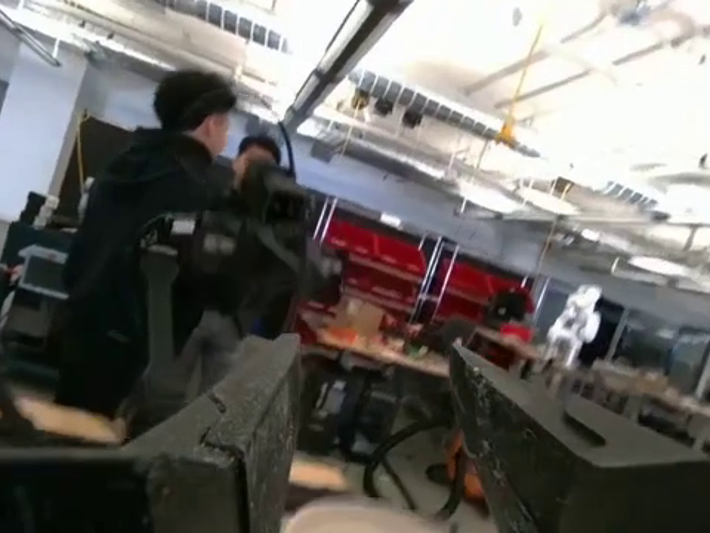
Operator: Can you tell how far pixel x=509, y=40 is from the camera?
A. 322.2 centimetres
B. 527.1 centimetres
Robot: A.
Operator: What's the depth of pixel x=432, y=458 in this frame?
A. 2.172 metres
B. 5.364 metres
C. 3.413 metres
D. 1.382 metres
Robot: C.
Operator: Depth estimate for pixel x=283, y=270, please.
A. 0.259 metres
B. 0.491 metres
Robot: B.
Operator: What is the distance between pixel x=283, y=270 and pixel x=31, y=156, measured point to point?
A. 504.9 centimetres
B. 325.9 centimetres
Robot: A.
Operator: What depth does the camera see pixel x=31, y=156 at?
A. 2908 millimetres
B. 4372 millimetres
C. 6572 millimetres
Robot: B.
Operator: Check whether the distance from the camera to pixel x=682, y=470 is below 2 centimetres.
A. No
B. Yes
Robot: A.
